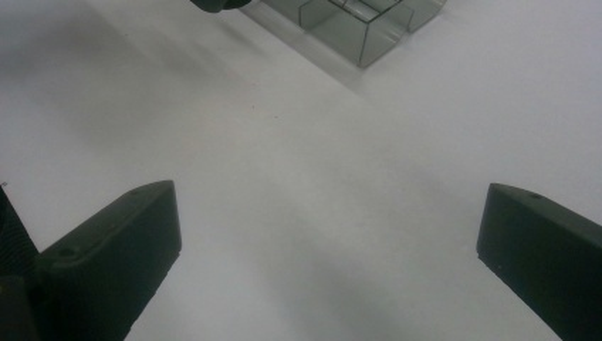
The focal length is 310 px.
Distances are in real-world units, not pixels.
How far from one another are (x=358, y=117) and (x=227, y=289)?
5.37 inches

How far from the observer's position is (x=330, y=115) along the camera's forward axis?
0.701 ft

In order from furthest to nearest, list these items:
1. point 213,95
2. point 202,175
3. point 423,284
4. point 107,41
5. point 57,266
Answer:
point 107,41 → point 213,95 → point 202,175 → point 423,284 → point 57,266

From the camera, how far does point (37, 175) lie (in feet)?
0.618

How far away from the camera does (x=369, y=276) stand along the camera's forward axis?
0.163m

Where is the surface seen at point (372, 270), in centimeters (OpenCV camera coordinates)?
(3.8, 5.3, 16.4)

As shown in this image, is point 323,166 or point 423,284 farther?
point 323,166

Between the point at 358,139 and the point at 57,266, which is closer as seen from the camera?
the point at 57,266

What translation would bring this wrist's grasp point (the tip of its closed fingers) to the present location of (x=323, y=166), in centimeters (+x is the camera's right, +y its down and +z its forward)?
(0.5, -0.9, 8.2)

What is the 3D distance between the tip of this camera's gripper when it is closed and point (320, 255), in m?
0.068

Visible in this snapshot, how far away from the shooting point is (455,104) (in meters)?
0.221

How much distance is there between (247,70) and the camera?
0.234 m

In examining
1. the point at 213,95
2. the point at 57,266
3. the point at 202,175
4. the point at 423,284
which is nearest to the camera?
the point at 57,266

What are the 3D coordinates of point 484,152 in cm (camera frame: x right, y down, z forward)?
(12.1, -1.2, 20.1)

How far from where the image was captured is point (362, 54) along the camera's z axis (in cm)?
21.9

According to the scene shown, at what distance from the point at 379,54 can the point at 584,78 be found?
0.157 meters

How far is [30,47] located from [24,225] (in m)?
0.156

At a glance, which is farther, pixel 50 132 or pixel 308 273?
pixel 50 132

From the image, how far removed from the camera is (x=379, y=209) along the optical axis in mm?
181

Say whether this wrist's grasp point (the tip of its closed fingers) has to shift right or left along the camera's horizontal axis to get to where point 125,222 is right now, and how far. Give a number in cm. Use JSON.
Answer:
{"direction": "left", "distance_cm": 4.7}

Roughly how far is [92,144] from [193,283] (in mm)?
117

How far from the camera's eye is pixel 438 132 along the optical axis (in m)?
0.208

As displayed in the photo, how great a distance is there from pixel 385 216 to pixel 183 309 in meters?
0.118

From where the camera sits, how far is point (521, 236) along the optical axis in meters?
0.074

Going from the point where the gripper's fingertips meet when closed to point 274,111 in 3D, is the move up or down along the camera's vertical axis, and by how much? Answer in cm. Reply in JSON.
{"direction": "up", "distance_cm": 4.7}

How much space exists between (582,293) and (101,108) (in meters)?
0.257

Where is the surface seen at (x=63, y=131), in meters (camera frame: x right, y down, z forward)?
(-0.158, -0.026, 0.204)
